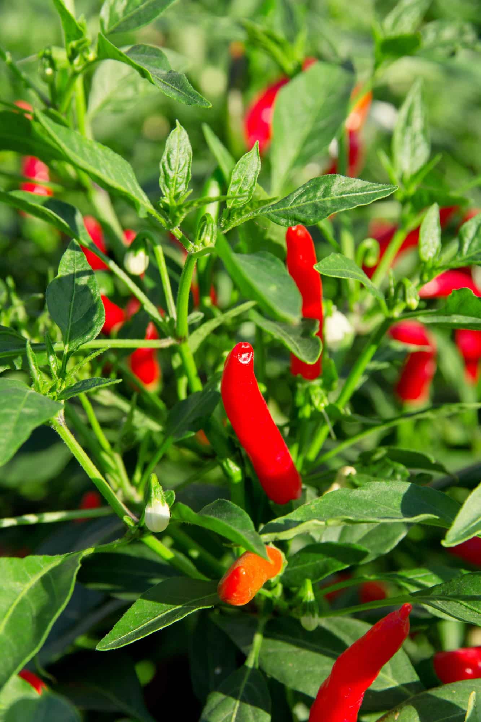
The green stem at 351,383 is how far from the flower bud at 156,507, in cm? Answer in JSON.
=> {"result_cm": 8.6}
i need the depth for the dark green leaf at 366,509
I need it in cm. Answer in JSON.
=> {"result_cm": 29.6}
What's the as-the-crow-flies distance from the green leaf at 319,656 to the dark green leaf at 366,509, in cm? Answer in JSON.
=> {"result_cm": 6.9}
